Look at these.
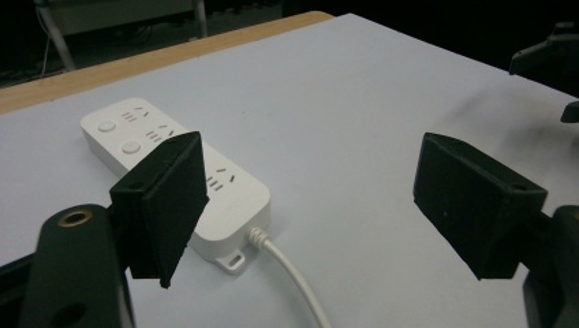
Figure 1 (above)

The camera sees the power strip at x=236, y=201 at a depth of 0.233 meters.
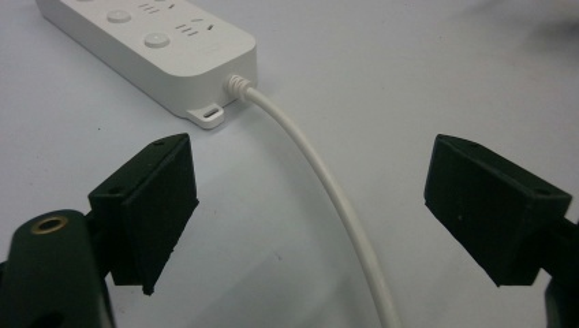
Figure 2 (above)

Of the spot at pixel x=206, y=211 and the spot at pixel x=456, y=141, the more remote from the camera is the spot at pixel x=206, y=211.
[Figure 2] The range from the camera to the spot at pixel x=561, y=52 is 0.301 meters.
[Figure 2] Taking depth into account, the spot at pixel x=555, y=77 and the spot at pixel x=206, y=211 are 0.322 meters apart.
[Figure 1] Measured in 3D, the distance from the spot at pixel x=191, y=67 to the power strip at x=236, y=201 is 0.287 meters.
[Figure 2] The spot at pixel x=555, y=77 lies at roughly 0.266 meters from the camera.
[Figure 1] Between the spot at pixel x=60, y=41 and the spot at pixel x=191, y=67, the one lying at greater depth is the spot at pixel x=60, y=41.
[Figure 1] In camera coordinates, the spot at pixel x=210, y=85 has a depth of 0.407 meters.
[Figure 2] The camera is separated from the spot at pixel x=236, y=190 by 0.156 meters.
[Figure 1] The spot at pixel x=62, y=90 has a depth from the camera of 0.399 meters.
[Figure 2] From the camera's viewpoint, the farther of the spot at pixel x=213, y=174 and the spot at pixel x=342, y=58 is the spot at pixel x=342, y=58.
